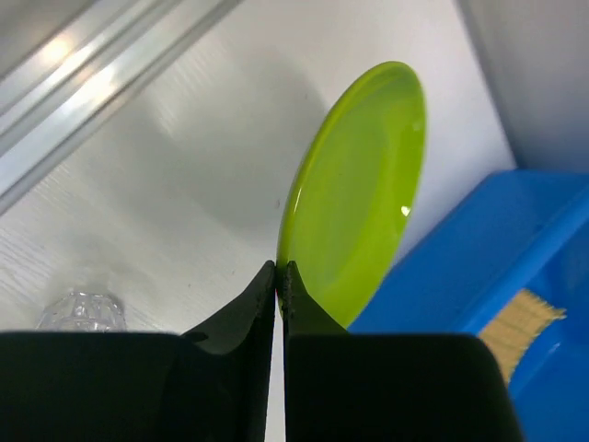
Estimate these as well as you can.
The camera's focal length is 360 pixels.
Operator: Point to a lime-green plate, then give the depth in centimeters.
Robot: [359, 184], 21.0 cm
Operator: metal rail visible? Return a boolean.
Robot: True
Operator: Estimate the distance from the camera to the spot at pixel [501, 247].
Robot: Close to 34.3 cm.
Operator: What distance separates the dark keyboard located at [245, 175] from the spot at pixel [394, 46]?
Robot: I can't answer that: there isn't a dark keyboard in the photo.
